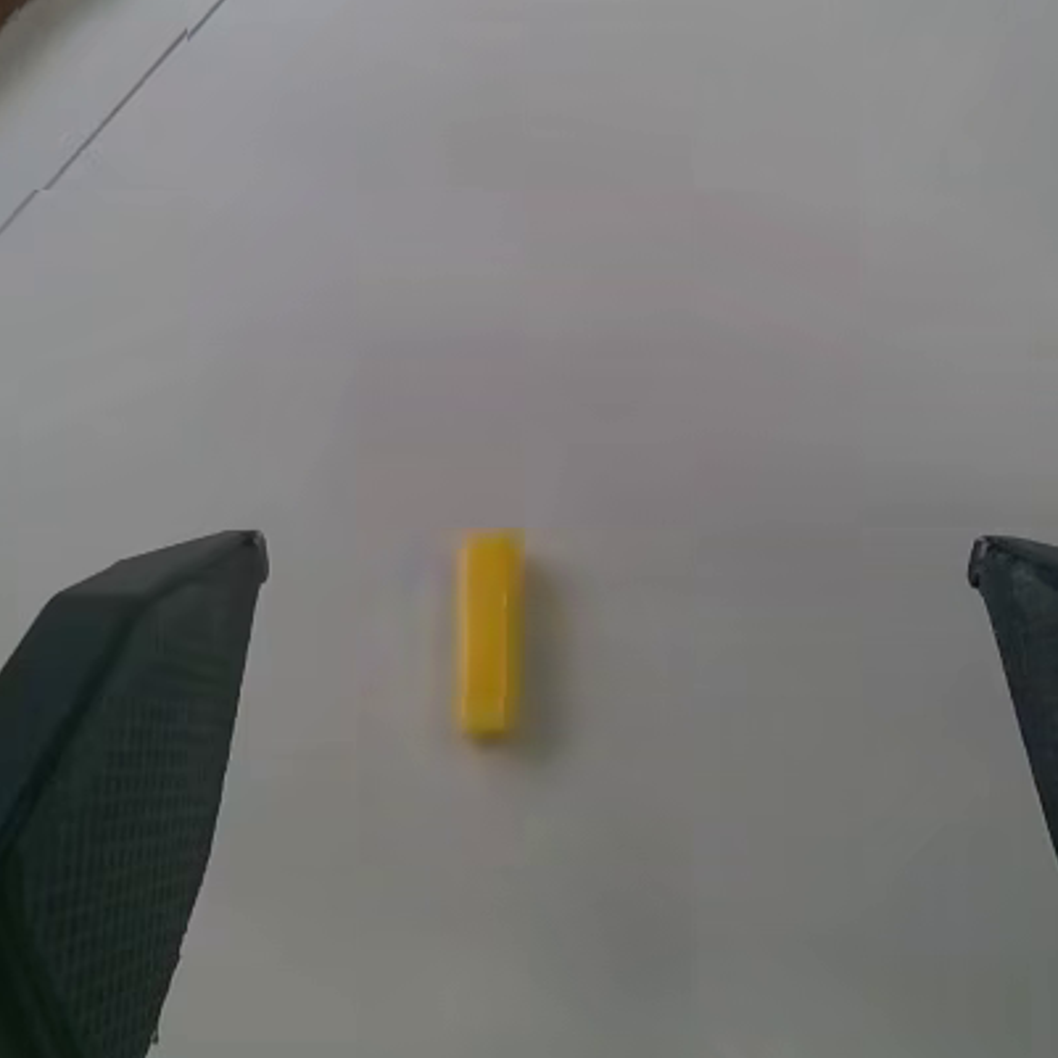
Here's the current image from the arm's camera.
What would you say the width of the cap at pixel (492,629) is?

1cm

